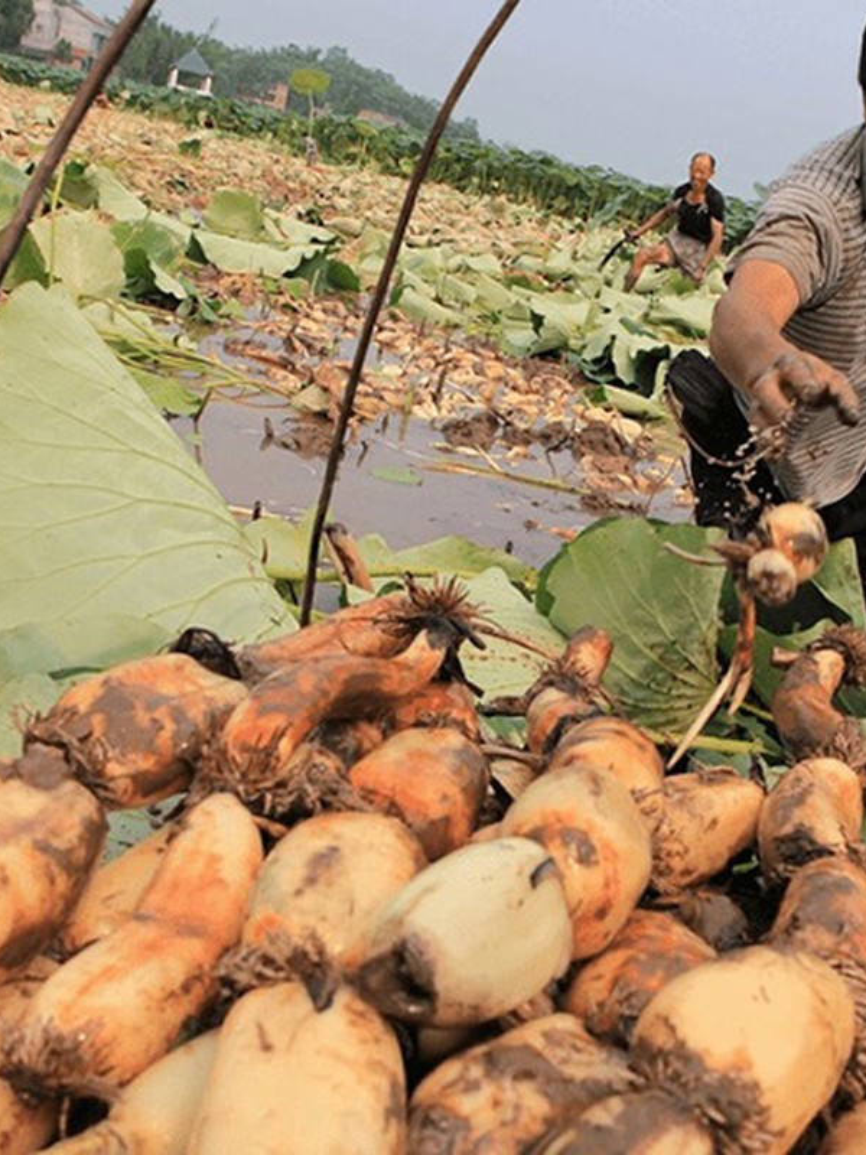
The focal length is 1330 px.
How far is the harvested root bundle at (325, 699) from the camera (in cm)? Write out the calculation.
Opposite edges: (218, 765), (446, 623)
Real size ≈ 21.3 cm
Size in pixels = √((446 − 218)² + (765 − 623)²) = 269 px
Distance = focal length × real size ÷ size in pixels = 1330 × 21.3 ÷ 269 = 105.3 cm
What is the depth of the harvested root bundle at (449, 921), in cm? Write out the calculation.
Opposite edges: (362, 941), (574, 941)
Real size ≈ 13.0 cm
Size in pixels = 574 − 362 = 212 px
Distance = focal length × real size ÷ size in pixels = 1330 × 13.0 ÷ 212 = 81.6 cm
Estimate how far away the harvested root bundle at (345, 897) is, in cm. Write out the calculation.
Opposite edges: (393, 817), (275, 962)
Real size ≈ 12.7 cm
Size in pixels = √((393 − 275)² + (962 − 817)²) = 187 px
Distance = focal length × real size ÷ size in pixels = 1330 × 12.7 ÷ 187 = 90.3 cm
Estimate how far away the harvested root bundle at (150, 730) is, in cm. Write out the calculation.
Opposite edges: (193, 658), (101, 803)
Real size ≈ 13.5 cm
Size in pixels = √((193 − 101)² + (803 − 658)²) = 172 px
Distance = focal length × real size ÷ size in pixels = 1330 × 13.5 ÷ 172 = 104.4 cm
